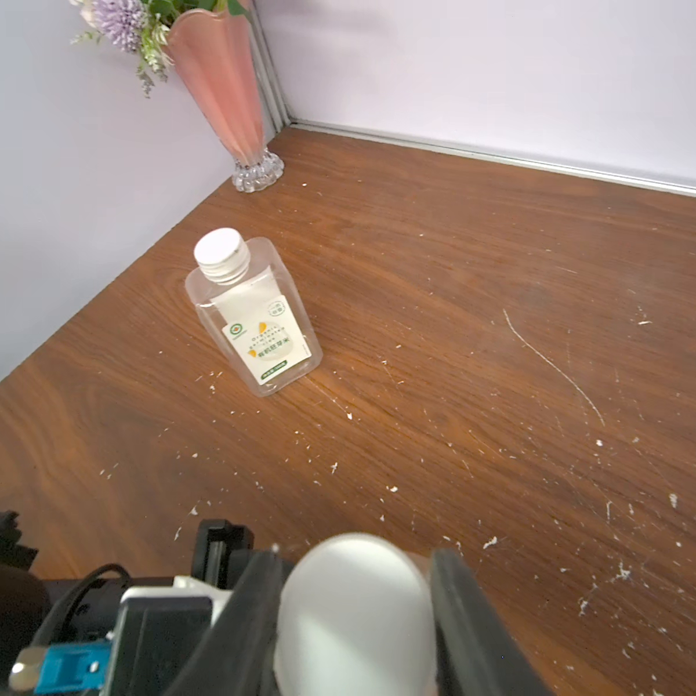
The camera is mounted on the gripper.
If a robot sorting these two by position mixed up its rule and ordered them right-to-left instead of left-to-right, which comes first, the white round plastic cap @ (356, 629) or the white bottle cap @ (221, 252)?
the white round plastic cap
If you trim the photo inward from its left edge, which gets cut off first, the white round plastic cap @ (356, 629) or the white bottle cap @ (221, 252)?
the white bottle cap
